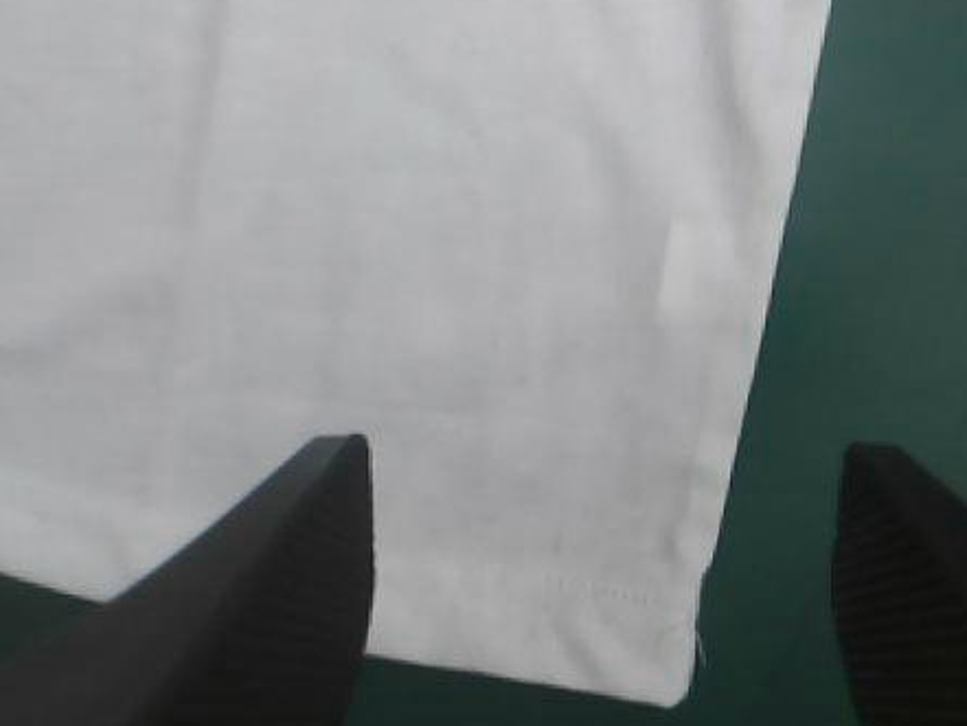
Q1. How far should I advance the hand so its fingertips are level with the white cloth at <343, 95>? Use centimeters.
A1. ~12.6 cm

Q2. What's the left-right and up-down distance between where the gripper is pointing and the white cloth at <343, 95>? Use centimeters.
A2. left 5.6 cm and up 1.8 cm

